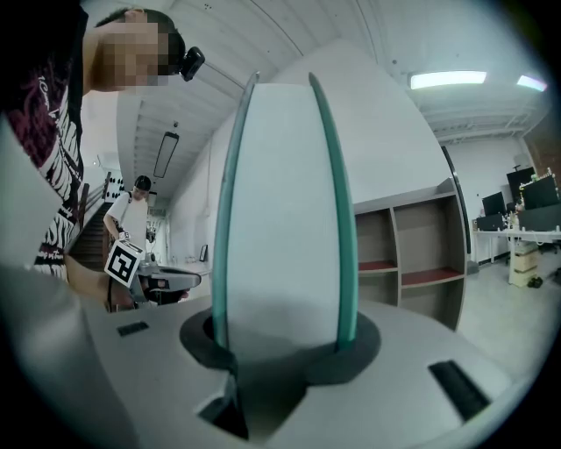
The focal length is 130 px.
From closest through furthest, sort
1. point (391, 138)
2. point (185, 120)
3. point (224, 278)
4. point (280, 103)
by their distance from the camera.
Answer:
point (224, 278) < point (280, 103) < point (391, 138) < point (185, 120)

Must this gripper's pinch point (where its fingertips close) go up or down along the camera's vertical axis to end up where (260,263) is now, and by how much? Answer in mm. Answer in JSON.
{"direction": "up", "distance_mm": 34}

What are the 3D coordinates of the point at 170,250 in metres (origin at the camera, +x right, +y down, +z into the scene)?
(-3.150, 0.797, 3.115)

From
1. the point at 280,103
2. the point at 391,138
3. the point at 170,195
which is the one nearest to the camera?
the point at 280,103

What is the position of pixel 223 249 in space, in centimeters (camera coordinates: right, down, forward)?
(-2.8, 1.3, 6.3)

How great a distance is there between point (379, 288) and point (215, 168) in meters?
1.828

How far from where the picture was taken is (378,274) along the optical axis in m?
0.473

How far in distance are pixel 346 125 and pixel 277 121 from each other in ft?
2.488

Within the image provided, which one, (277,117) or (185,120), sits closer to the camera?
(277,117)

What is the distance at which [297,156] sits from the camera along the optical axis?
7.0 centimetres

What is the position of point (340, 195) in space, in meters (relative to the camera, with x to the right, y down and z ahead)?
(0.031, -0.014, 0.064)

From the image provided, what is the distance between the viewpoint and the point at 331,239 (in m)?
0.060

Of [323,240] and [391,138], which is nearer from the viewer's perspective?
[323,240]

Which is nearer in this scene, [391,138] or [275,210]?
[275,210]

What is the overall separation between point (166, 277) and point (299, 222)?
11.25 inches

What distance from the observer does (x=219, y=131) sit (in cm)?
151.9

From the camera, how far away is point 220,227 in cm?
6.4

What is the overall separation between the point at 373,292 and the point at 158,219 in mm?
5699

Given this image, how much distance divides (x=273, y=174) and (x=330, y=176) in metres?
0.030

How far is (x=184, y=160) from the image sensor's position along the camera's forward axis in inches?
80.19

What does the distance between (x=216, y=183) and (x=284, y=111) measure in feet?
5.046

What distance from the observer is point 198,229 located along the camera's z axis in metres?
1.645

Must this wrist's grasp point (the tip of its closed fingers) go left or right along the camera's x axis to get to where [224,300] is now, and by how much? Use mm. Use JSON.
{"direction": "left", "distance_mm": 21}

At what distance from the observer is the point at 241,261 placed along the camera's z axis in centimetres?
6.2

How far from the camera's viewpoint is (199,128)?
1498 mm

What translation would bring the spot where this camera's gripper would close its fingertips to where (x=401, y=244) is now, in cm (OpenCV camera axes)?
(49.6, 3.5, 31.7)

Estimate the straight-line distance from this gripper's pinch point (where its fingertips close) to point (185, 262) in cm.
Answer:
174.7
